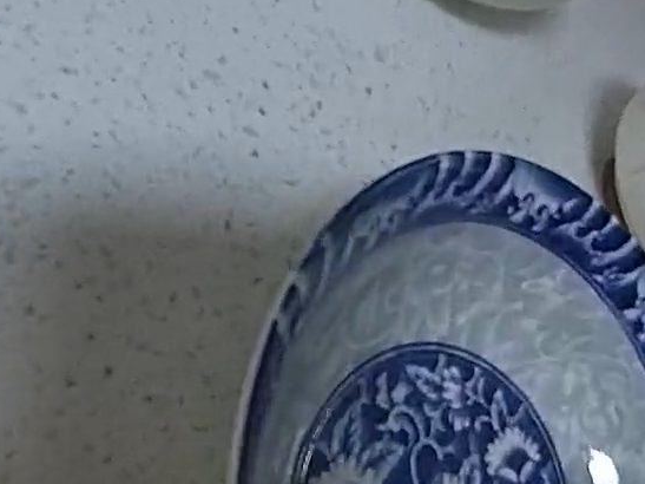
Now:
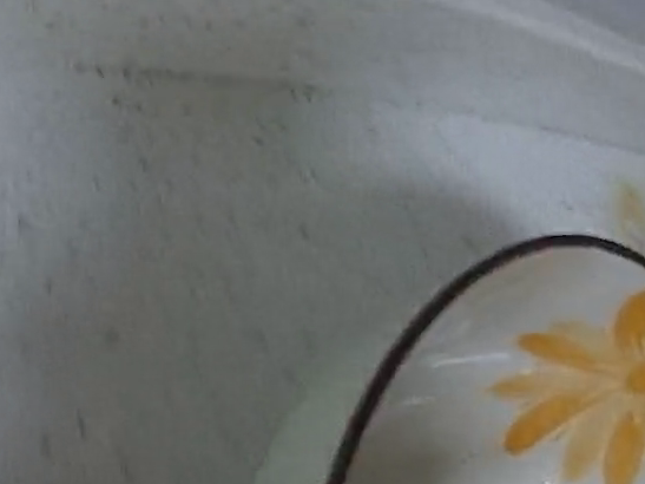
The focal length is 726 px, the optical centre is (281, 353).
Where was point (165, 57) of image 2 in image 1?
out of view
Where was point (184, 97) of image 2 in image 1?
out of view
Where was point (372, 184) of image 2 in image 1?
out of view
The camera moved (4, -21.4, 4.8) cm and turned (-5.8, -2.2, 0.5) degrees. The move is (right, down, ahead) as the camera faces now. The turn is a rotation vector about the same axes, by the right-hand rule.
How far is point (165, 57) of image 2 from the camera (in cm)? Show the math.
Match in image 1: out of view, so can't triangulate
Depth ≈ 15.5 cm
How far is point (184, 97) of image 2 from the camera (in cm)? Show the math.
Match in image 1: out of view, so can't triangulate
Depth ≈ 16.7 cm
